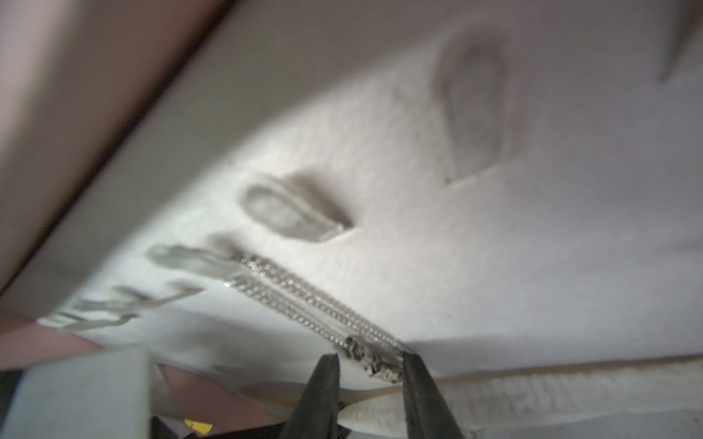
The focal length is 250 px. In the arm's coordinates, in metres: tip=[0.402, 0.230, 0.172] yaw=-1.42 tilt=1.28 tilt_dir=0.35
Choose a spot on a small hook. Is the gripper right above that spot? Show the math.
Small hook: at (186, 260)
Going straight down, the gripper lands at: (369, 364)
Error right in the picture ~ -0.017 m
Error up in the picture ~ 0.011 m
Picture right, in the arm's axes = (cos(yaw), sin(yaw)) = (cos(-1.42), sin(-1.42)) = (0.150, -0.989)
Picture up, in the arm's axes = (-sin(yaw), cos(yaw)) = (0.989, 0.150)
Move = error right * picture right + error up * picture up = -0.017 * (0.150, -0.989) + 0.011 * (0.989, 0.150) = (0.008, 0.018) m
Goal = tip + move = (0.402, 0.230) + (0.008, 0.018) = (0.410, 0.248) m
Length of the move = sqrt(0.008**2 + 0.018**2) = 0.01970 m
Lined up (within 0.02 m)? 0.01970 < 0.02, so yes
